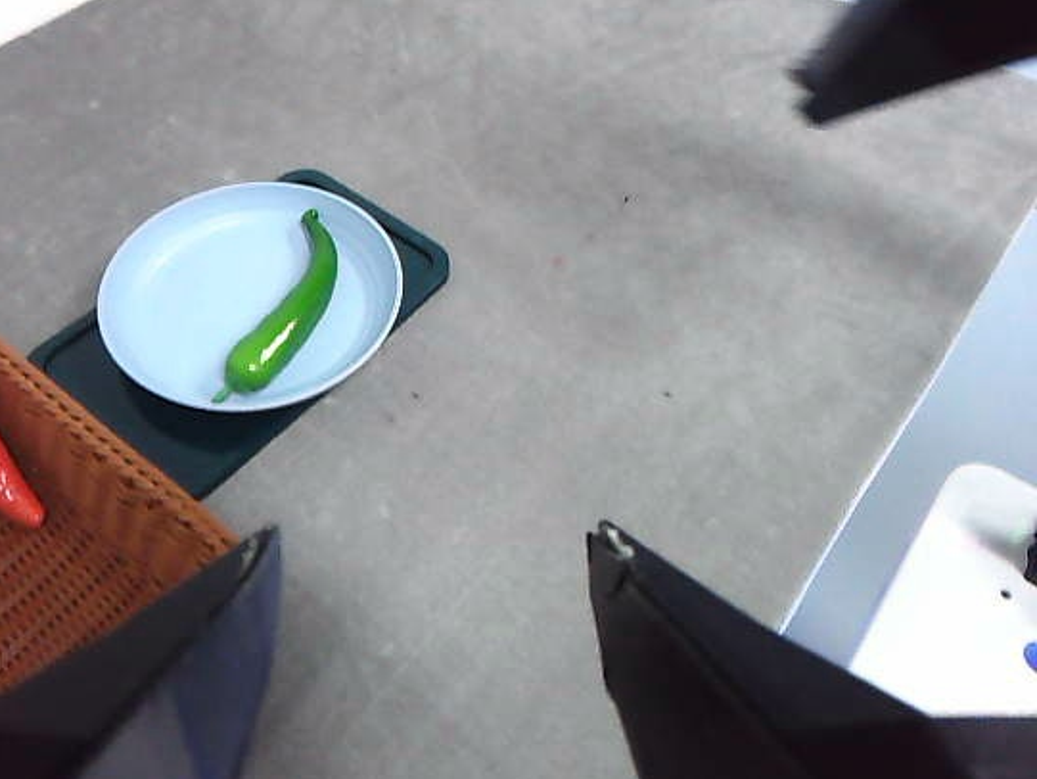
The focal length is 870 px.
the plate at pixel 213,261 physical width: 19.9 centimetres
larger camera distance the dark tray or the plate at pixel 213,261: the plate
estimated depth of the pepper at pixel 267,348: 55.9 centimetres
